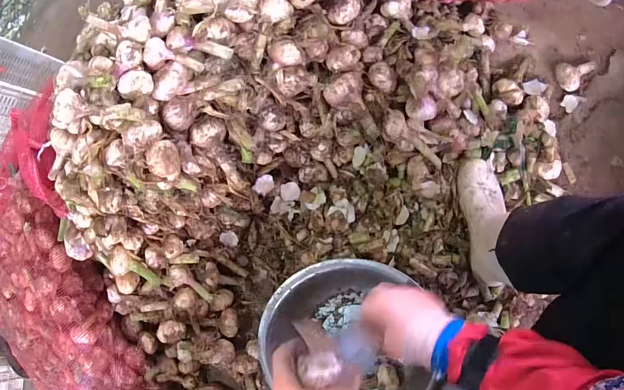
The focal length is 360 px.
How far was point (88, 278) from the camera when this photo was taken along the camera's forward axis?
2.185ft

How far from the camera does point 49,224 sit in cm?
63.8

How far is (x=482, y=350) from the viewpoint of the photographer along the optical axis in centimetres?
31.5

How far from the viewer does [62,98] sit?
1.305 feet

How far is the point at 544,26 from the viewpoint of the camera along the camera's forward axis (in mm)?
653

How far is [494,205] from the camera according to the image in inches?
22.51

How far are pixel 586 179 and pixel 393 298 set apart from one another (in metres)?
0.525

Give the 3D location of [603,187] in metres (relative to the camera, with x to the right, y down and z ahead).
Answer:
(0.608, -0.028, 0.570)

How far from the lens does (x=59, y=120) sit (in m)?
0.406

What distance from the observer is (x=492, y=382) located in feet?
0.915

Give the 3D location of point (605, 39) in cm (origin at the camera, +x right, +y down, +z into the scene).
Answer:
(69.2, -40.3, 59.3)

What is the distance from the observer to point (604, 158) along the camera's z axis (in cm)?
57.3

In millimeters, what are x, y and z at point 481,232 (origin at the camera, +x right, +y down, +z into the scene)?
(276, 59, 537)

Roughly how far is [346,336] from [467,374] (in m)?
0.370
